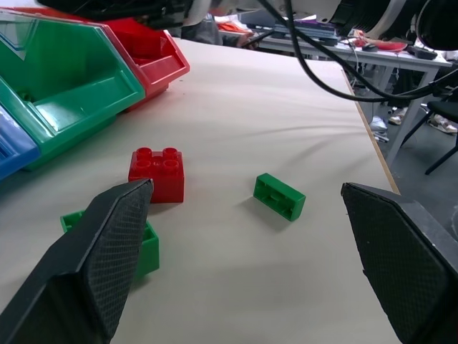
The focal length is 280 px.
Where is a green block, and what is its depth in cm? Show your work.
Position in the image: (277, 195)
Edges: (256, 183), (301, 210)
Span in pixels = sqrt((301 - 256)^2 + (210 - 183)^2) = 52 px
True span: about 3.5 cm
Distance = focal length * true span / span in pixels = 280 * 3.5 / 52 = 18.8 cm
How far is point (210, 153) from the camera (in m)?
0.243
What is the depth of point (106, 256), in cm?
6.4
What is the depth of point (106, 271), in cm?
6.5
